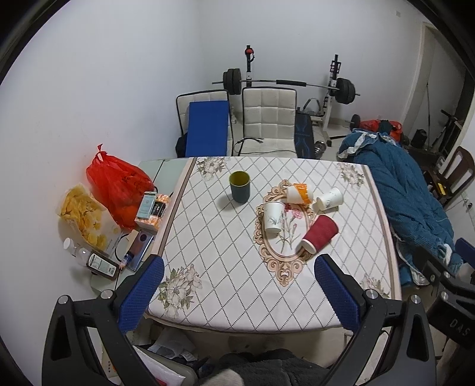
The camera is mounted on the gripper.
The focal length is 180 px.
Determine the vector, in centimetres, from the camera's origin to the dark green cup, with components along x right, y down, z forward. (0.5, -7.3, 62.6)
